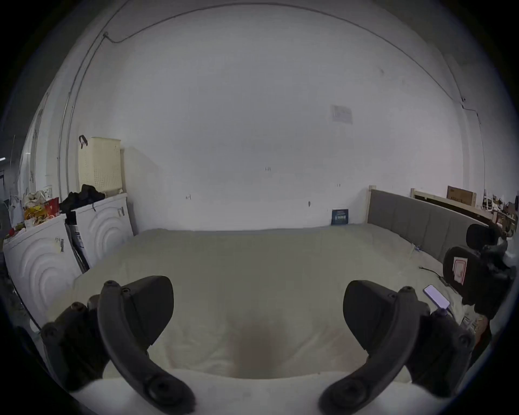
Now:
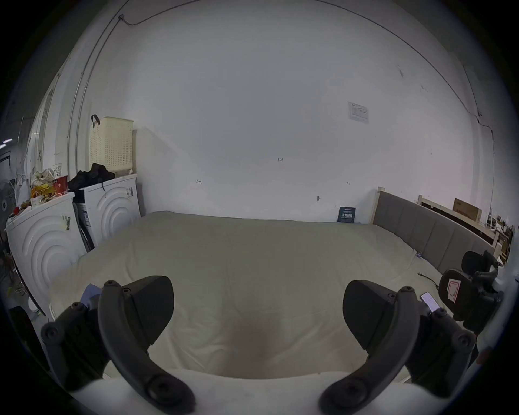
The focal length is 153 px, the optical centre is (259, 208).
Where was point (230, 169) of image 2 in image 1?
[219, 182]
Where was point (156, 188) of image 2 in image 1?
[147, 206]
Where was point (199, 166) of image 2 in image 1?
[188, 182]
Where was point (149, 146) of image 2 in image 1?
[137, 164]
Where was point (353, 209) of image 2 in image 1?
[346, 210]
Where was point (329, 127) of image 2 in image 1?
[314, 131]
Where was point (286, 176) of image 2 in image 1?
[275, 184]
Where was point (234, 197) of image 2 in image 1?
[224, 210]
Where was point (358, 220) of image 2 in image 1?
[351, 220]
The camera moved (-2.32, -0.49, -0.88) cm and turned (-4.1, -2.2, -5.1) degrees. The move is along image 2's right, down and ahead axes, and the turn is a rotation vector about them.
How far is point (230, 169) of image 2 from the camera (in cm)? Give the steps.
Same point in image 1: (219, 182)
Lens distortion: small
With the camera's turn undone = (219, 182) rotated by (4.1, 2.2, 5.1) degrees = (228, 168)
Parallax in x = 228 - 230 = -2 px, too small to triangulate
Estimated depth: about 115.3 cm
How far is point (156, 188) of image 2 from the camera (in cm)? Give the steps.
Same point in image 1: (147, 206)
Lens distortion: too large to triangulate
Estimated depth: about 119.6 cm
